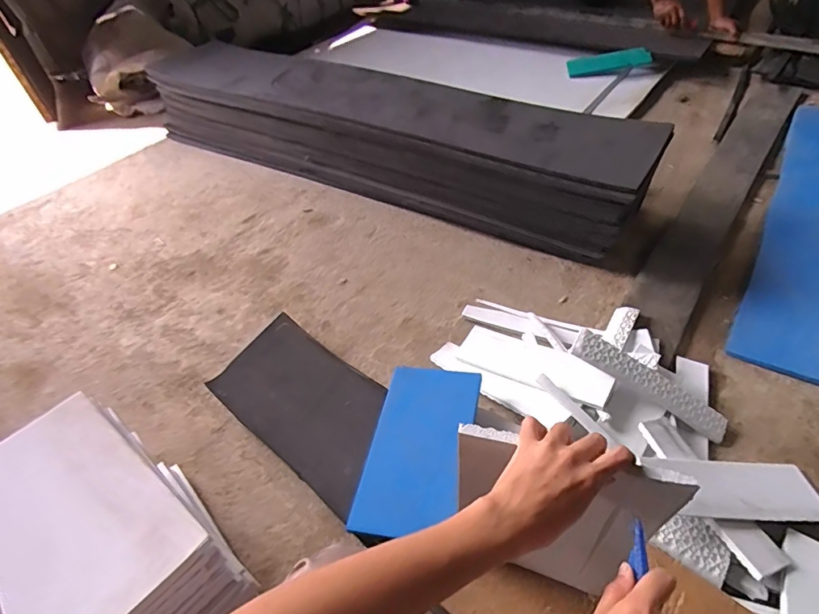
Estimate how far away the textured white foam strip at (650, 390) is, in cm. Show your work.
Edges: (576, 337), (725, 431)
Real size ≈ 29.3 cm
Apparent size = sqrt((725 - 576)^2 + (431 - 337)^2) = 176 px
Focal length ≈ 470 px
Depth = focal length * real size / apparent size = 470 * 29.3 / 176 = 78.2 cm
